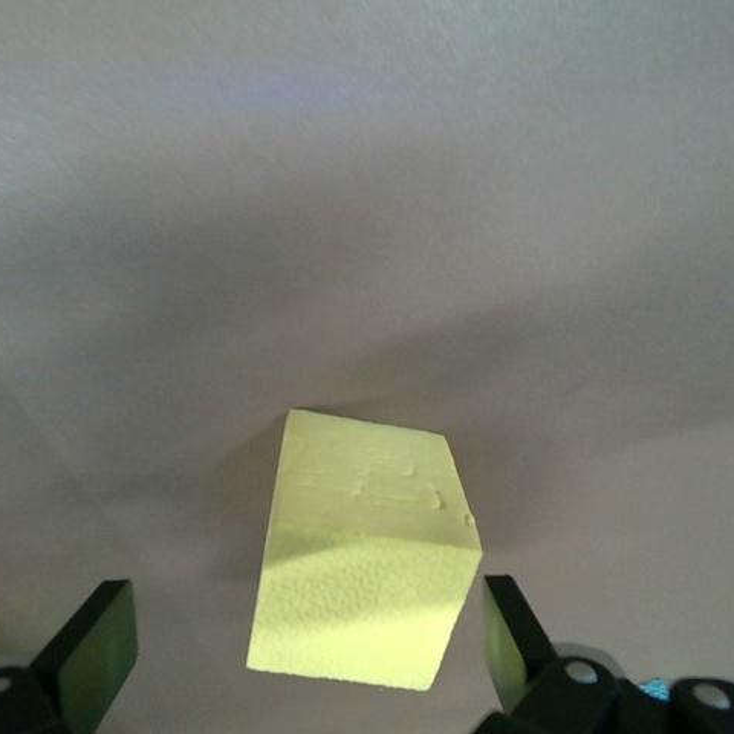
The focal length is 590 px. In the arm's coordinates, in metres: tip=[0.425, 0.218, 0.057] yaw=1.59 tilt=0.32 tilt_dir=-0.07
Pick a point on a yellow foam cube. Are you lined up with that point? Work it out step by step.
Yellow foam cube: pixel (373, 549)
Spot straight below the gripper: (310, 581)
Error right in the image ≈ 0.018 m
Error up in the image ≈ 0.011 m
Image right, in the arm's axes = (cos(yaw), sin(yaw)) = (cos(1.59), sin(1.59)) = (-0.019, 1.000)
Image up, in the arm's axes = (-sin(yaw), cos(yaw)) = (-1.000, -0.019)
Move = error right × image right + error up × image up = 0.018 × (-0.019, 1.000) + 0.011 × (-1.000, -0.019) = (-0.011, 0.018) m
Goal = tip + move = (0.425, 0.218) + (-0.011, 0.018) = (0.414, 0.236) m
Distance to move = √((-0.011)² + 0.018²) = 0.021 m
Lined up (within 0.02 m)? 0.021 ≥ 0.02, so no
